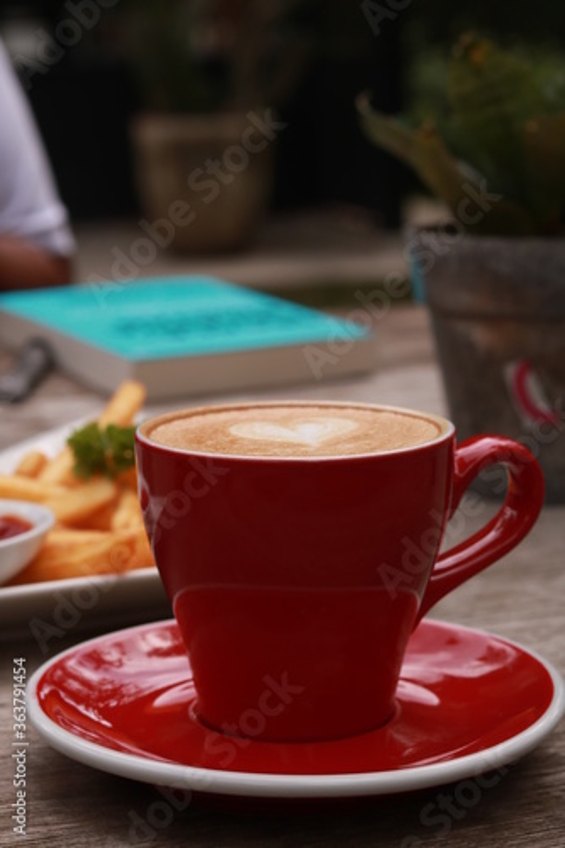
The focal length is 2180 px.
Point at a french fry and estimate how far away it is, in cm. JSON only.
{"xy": [82, 501], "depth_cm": 79.0}
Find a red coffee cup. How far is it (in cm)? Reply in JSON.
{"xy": [316, 567], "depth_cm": 60.6}
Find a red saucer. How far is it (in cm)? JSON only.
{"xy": [406, 753], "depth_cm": 60.3}
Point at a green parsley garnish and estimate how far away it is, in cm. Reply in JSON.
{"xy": [102, 450], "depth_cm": 80.6}
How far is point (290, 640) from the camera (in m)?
0.616
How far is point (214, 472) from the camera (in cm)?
60.5
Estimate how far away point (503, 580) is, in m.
0.784
